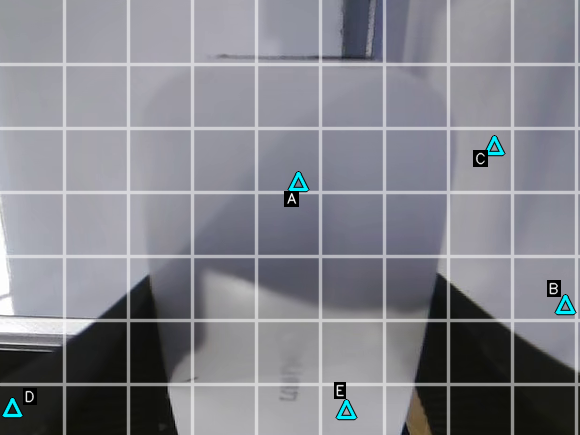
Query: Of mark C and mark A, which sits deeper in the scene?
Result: mark C
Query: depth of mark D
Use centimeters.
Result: 6.7 centimeters
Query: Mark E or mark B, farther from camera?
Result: mark B
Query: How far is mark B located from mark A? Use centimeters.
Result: 23.1 centimeters
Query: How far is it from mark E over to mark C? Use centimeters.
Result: 16.5 centimeters
